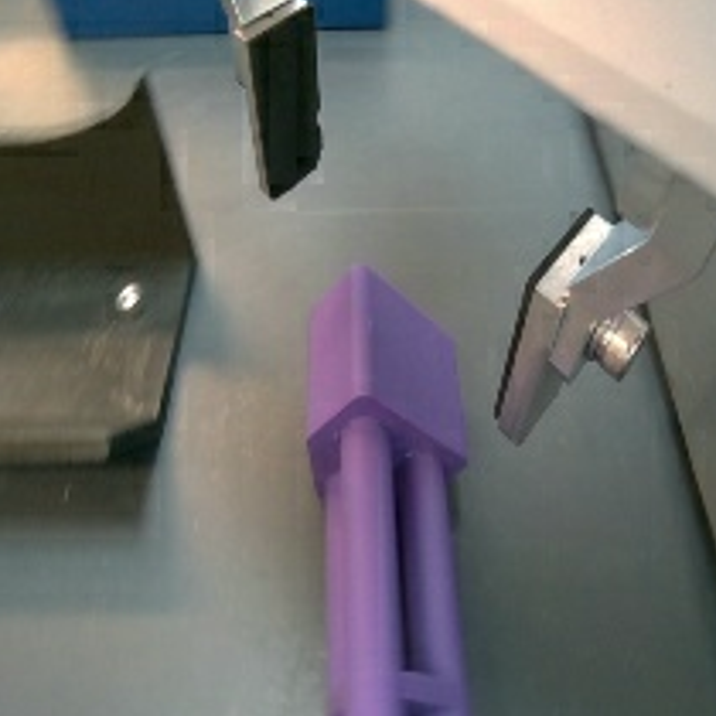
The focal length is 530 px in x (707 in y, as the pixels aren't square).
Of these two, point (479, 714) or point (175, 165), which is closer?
point (479, 714)

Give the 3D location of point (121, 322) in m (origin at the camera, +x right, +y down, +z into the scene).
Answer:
(-0.105, -0.012, 0.238)

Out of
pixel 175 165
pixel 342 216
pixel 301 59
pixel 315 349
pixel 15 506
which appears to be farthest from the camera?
pixel 175 165

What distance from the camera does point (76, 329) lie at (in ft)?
0.779

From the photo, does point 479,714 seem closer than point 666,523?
Yes

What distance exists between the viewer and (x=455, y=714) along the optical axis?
0.464 ft

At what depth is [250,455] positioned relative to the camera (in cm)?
21.1

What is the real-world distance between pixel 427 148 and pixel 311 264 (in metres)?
0.092

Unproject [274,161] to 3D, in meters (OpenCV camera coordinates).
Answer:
(-0.025, -0.044, 0.161)

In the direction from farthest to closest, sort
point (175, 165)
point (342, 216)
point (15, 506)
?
point (175, 165)
point (342, 216)
point (15, 506)

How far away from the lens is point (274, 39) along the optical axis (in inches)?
5.80

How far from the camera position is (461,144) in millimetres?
302

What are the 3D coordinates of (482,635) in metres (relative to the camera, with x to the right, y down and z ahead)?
(0.041, 0.069, 0.174)

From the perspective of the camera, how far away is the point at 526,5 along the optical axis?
71mm

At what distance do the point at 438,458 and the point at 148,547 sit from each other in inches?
4.27

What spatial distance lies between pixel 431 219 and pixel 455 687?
0.578 ft

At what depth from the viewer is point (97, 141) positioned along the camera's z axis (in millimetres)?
219

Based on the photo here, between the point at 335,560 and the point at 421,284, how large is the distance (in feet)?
0.395

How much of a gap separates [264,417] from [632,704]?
5.95 inches

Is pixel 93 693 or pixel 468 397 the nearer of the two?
pixel 93 693

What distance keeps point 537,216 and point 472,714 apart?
183 millimetres

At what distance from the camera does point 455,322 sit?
0.239 meters

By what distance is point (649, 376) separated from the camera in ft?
0.723
